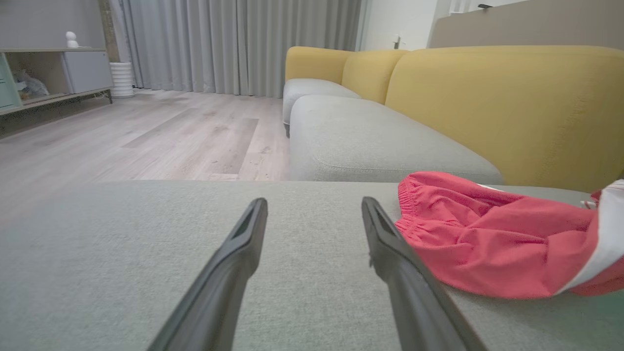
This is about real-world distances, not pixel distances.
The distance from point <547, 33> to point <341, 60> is 190.0 centimetres.
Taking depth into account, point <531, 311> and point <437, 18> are 192.0 centimetres apart.
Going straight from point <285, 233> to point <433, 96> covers 107.4 centimetres.
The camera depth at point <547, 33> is 87.8 centimetres.
